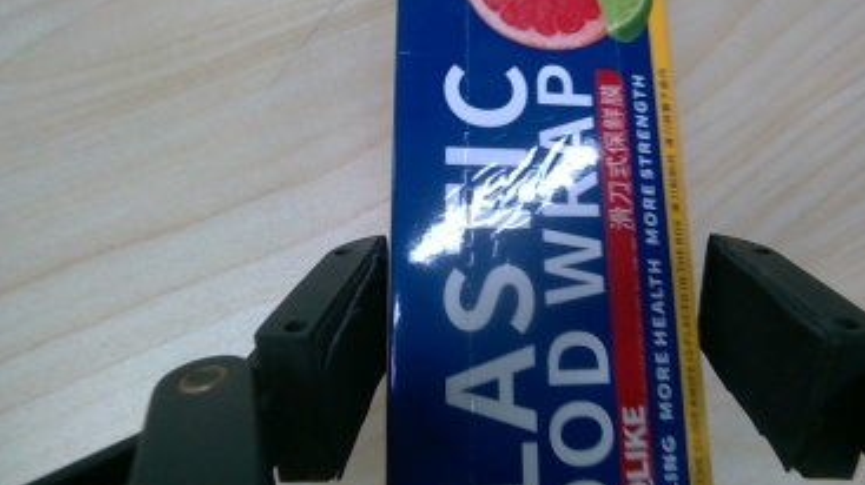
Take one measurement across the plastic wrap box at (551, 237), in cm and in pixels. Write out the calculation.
Real size: about 4.5 cm
Opposite edges: (392, 237), (687, 237)
Size in pixels = 687 - 392 = 295 px
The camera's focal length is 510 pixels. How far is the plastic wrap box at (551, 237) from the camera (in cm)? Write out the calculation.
Distance from the camera = focal length * real size / size in pixels = 510 * 4.5 / 295 = 7.8 cm
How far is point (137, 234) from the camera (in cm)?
12.0
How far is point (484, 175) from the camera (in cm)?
7.4
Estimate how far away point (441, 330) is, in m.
0.07
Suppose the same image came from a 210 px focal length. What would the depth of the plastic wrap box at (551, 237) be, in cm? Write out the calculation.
Distance from the camera = focal length * real size / size in pixels = 210 * 4.5 / 295 = 3.2 cm
